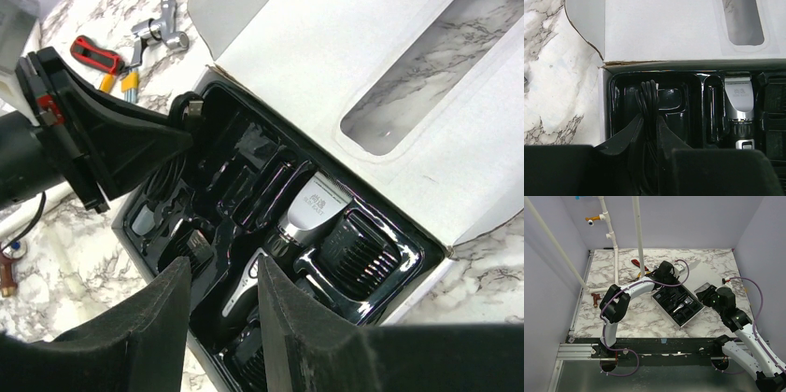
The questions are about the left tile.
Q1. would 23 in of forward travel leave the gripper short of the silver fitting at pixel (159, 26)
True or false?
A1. False

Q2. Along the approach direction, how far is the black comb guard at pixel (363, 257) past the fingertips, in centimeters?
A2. Estimated 6.4 cm.

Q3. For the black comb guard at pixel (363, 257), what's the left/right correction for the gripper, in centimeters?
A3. About 9.5 cm right.

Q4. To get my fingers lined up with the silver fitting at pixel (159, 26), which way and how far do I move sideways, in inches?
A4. Probably 3.6 in left.

